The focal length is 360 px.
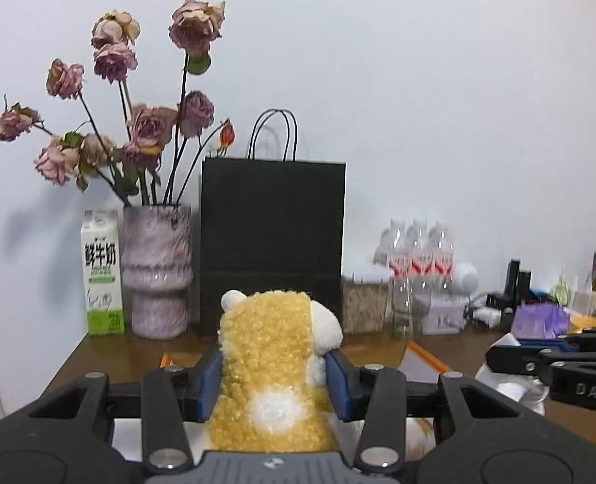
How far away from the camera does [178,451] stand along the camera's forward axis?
0.190 ft

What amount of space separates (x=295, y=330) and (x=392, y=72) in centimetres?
78.7

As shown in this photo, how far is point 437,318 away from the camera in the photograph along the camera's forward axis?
70.6 centimetres

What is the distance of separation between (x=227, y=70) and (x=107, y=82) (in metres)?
0.26

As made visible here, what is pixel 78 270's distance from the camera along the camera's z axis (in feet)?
2.19

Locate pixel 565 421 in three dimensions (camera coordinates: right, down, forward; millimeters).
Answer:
(382, 241, 357)

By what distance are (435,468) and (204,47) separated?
49.9 cm

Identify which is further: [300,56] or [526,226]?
[526,226]

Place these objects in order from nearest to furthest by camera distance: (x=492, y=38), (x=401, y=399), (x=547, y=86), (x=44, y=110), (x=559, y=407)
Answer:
(x=401, y=399) < (x=559, y=407) < (x=44, y=110) < (x=492, y=38) < (x=547, y=86)

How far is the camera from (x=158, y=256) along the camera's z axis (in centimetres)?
58.2

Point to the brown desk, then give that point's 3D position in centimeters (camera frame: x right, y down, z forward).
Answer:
(122,355), at (-29.0, 18.6, 53.2)

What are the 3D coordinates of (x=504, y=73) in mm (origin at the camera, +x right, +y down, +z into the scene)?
(586, -478, 822)

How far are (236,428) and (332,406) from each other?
0.105 ft

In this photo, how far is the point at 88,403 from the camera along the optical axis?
7.1cm

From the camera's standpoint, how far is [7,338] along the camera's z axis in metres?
0.64

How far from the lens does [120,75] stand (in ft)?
1.41

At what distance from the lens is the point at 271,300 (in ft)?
0.48

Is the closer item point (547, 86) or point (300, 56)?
point (300, 56)
